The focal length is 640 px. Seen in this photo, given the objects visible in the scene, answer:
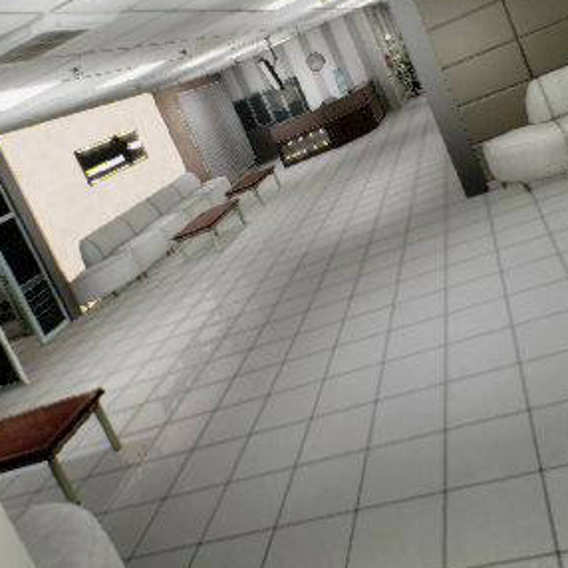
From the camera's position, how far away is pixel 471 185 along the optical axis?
7705mm

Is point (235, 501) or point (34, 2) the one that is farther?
point (235, 501)

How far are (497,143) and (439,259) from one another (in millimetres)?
1729

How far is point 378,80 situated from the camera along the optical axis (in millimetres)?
18827

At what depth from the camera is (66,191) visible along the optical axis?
1166 cm

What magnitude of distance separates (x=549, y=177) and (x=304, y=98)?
1383cm

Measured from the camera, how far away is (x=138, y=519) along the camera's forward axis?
183 inches

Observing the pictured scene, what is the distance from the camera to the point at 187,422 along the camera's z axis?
5635 millimetres

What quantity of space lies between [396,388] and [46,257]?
7834mm

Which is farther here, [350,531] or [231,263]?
[231,263]

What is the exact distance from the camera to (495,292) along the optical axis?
5.22 m

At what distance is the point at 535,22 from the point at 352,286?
12.1 ft

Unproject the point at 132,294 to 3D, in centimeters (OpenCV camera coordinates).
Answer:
(-252, 8, 1097)

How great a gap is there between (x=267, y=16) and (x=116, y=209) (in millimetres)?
5257

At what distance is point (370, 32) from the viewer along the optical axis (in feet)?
59.9

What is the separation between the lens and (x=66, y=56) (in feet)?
19.2

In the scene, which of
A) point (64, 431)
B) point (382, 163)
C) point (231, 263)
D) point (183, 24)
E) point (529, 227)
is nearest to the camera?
point (64, 431)

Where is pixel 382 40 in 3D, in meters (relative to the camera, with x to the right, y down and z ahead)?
(3.39, -8.37, 20.47)

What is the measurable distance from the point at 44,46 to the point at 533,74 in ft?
17.5

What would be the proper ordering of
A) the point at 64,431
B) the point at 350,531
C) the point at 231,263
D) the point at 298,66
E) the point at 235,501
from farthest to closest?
the point at 298,66, the point at 231,263, the point at 64,431, the point at 235,501, the point at 350,531

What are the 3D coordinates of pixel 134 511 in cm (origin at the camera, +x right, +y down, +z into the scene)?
(-101, 148, 476)

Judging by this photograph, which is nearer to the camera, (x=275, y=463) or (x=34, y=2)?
(x=34, y=2)

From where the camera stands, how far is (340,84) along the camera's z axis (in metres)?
19.2
